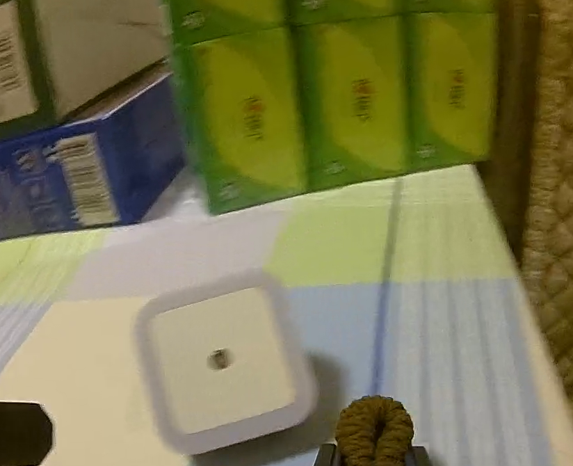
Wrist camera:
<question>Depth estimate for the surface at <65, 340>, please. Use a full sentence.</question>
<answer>The distance from the camera to the surface at <65, 340> is 29.2 centimeters.</answer>
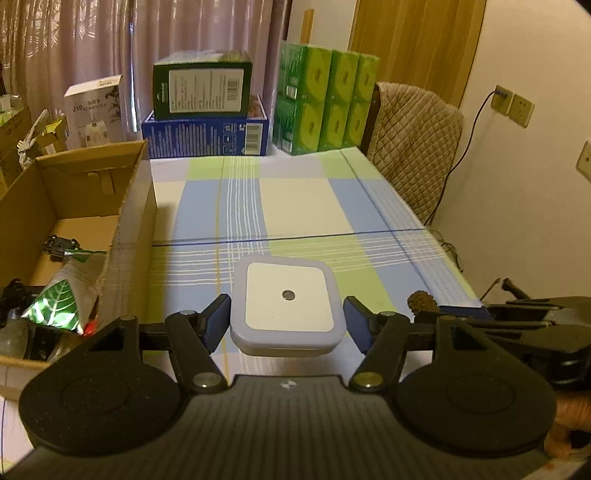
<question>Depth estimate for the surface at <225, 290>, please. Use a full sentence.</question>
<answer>The distance from the camera to the surface at <225, 290> is 33.8 centimeters.</answer>
